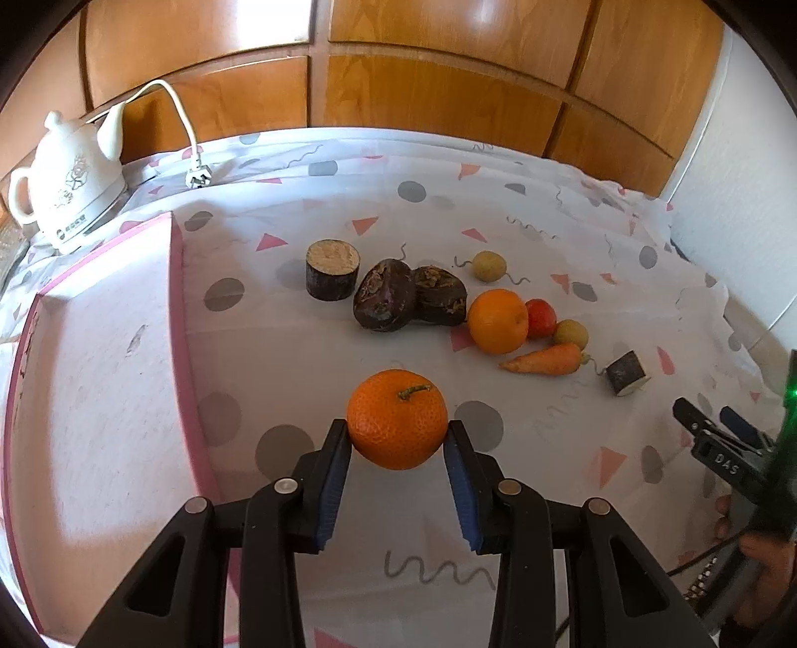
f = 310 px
In the camera image, which one lacks the other on its left side: the tomato at pixel 542,318 or the tangerine at pixel 397,420? The tangerine
To tow the patterned cloth at pixel 523,210 toward the nearer side edge of the picture, do you pull it right? Yes
If this photo were flipped top-to-bottom, on which side of centre would the carrot be: right or left? Right
Suppose you stand behind the camera facing the same way. Which shoulder, left or right, is the carrot closer to? Right
If the camera faces along -z, as in OpenGL, which would have the larger z coordinate, the tomato at pixel 542,318 or the tangerine at pixel 397,420? The tangerine
Were both items moved onto the same ray from the camera without changing their distances, which would be the occluded one, the tomato at pixel 542,318 or the tangerine at pixel 397,420? The tomato
